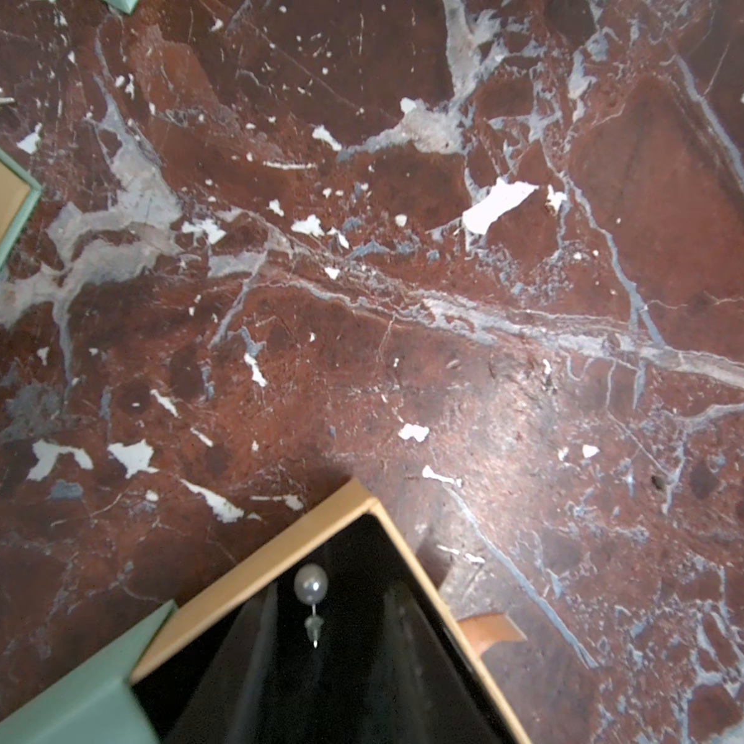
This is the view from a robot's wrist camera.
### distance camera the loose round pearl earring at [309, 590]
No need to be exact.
10 cm

